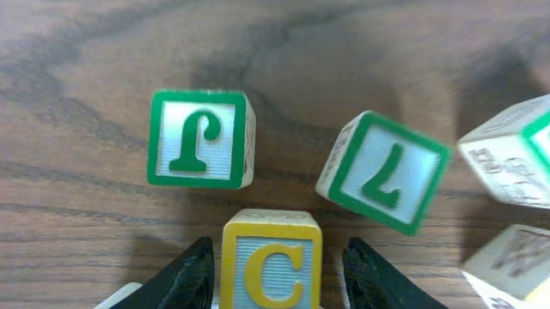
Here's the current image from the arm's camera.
Guess how far the surface at (127,113) is from the lens.
Answer:
I'd estimate 4.6 inches.
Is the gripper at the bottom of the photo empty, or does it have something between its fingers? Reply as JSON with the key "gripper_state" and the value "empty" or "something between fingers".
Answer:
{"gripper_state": "something between fingers"}
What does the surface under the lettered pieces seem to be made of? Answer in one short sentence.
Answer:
It seems to be made of dark wood with a visible grain.
Is distance camera to the pale blocks at (507,159) smaller than 2 inches?
Answer:
no
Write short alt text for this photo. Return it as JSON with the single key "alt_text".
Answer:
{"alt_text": "Close-up of a gripper's dark fingertips on either side of a block with a yellow letter C, with green-marked letter blocks nearby on a wooden surface."}
Work out how far the surface at (408,154) is from the camera's viewpoint.
Answer:
3.3 inches or so.
